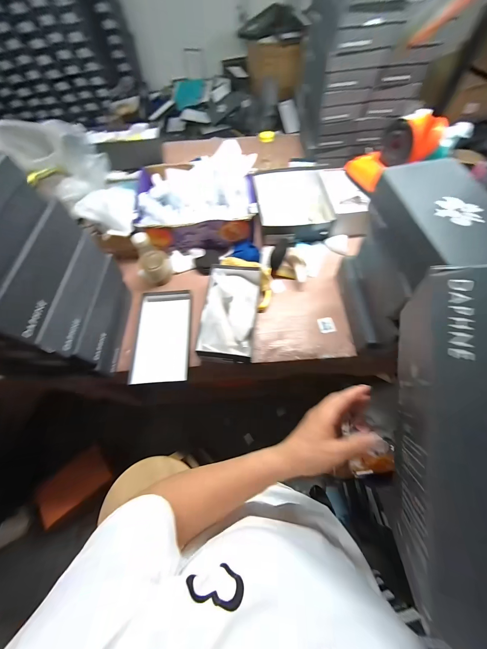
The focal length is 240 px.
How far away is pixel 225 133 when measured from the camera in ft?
6.876

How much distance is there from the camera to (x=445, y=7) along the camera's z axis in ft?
1.737

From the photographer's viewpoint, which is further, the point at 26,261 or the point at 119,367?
the point at 119,367

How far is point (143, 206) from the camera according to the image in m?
0.815

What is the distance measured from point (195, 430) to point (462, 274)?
0.887m

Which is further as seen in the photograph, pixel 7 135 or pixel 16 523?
pixel 16 523

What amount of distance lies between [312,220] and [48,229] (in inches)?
31.28

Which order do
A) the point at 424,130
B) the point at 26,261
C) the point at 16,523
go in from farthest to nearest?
the point at 16,523 → the point at 424,130 → the point at 26,261

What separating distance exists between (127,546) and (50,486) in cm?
115.9

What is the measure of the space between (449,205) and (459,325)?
14.18 inches

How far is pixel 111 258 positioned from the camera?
2.229ft

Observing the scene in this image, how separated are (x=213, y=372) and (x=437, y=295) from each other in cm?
80.6

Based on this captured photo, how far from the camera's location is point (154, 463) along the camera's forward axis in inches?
26.54

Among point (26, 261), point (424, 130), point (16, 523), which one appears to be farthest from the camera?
point (16, 523)

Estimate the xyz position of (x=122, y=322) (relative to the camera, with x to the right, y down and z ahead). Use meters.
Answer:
(-0.389, -0.005, 0.774)

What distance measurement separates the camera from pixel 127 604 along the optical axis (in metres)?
0.165

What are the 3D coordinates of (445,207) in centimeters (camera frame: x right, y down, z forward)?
(36.6, -21.3, 43.6)

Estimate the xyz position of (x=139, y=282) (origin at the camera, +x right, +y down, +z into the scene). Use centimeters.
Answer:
(-36.3, -14.5, 83.5)

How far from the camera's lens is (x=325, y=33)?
29.38 inches

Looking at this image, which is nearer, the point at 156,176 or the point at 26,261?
the point at 26,261

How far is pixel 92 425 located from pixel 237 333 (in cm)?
102.5

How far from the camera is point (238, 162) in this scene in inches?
33.13

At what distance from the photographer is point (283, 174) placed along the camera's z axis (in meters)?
0.916
